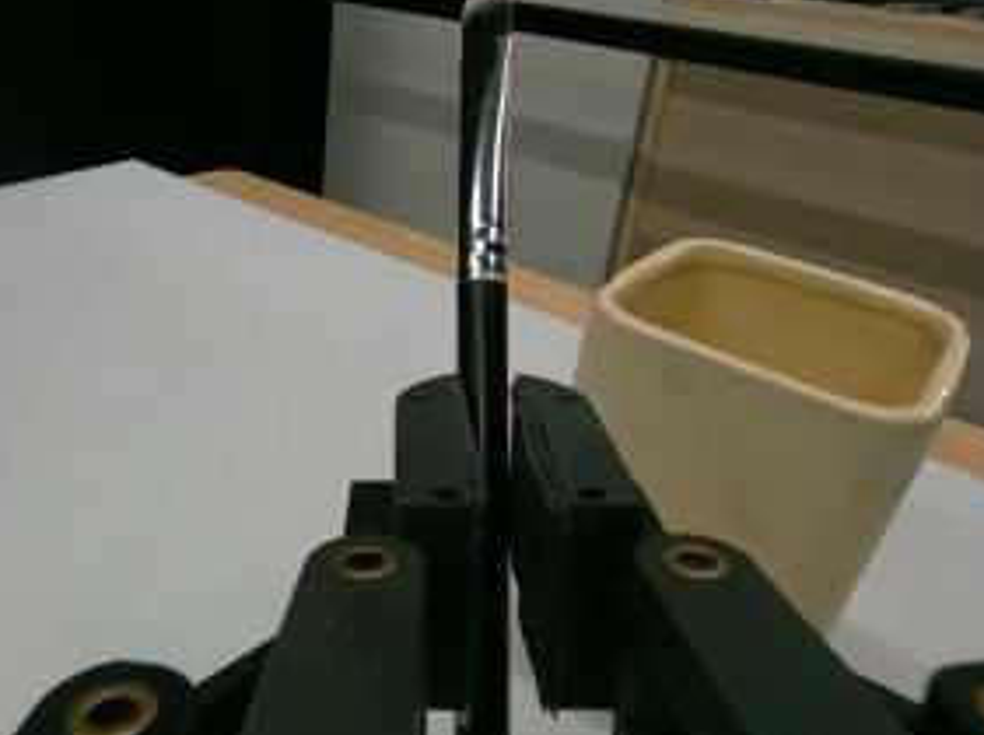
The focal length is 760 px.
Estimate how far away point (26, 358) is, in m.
0.348
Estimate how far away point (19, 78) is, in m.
1.149
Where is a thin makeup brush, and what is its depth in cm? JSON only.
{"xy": [481, 722], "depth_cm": 8.1}
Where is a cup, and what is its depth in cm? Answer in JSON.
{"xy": [765, 376], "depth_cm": 16.2}
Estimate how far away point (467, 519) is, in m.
0.073
